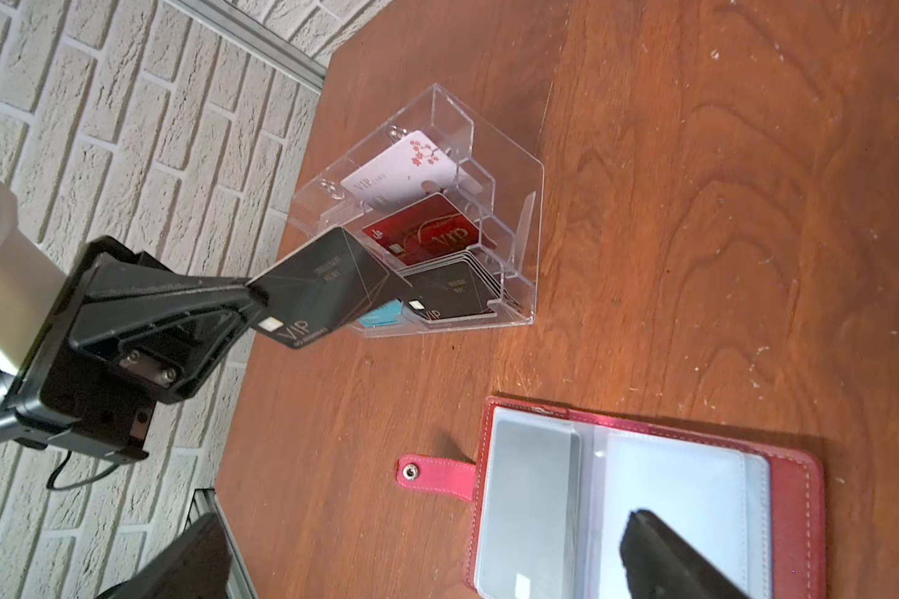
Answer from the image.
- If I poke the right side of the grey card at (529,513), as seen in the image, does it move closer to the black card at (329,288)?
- Yes
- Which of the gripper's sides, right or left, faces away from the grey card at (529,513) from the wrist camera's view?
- Left
